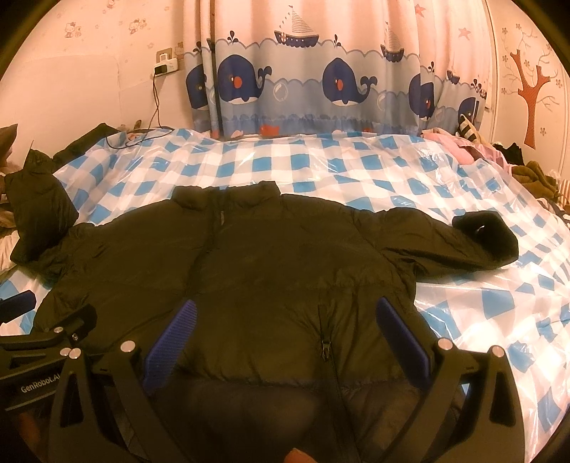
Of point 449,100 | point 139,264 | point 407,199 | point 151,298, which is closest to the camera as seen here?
point 151,298

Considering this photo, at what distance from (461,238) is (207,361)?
0.405m

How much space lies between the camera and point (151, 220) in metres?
0.378

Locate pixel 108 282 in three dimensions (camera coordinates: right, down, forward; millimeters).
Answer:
(-235, 59, 219)

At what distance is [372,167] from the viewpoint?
58.6cm

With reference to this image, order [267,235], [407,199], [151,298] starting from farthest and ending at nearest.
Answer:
[407,199]
[267,235]
[151,298]

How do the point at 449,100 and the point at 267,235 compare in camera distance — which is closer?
the point at 267,235

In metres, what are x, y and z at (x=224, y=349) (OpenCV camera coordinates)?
(-0.050, 0.093, 0.164)

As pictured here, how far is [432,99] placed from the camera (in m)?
0.826

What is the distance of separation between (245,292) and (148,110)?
1203mm

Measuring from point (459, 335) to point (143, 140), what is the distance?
3.159 ft

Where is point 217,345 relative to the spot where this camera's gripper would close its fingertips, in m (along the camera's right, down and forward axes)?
(-0.059, 0.055, 0.037)

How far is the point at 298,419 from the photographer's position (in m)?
0.123

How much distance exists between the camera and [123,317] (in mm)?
179

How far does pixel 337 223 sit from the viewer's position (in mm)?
361

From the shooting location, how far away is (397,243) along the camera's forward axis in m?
0.277

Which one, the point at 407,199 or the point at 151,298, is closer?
the point at 151,298

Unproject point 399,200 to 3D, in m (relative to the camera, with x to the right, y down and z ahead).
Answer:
(0.265, -0.087, 0.454)

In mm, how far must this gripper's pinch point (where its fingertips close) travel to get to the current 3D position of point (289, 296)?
91

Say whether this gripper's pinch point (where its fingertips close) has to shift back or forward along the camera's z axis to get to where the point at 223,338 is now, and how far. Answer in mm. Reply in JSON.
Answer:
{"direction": "forward", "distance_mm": 44}

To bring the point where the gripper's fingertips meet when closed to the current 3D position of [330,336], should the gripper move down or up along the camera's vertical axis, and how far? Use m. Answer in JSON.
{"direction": "down", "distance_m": 0.051}

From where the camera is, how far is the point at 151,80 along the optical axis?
76.9 cm

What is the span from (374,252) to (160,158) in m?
0.675

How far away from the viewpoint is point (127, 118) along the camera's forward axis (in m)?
0.866

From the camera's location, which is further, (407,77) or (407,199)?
(407,77)

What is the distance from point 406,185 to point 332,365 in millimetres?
526

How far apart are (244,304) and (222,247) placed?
0.453 feet
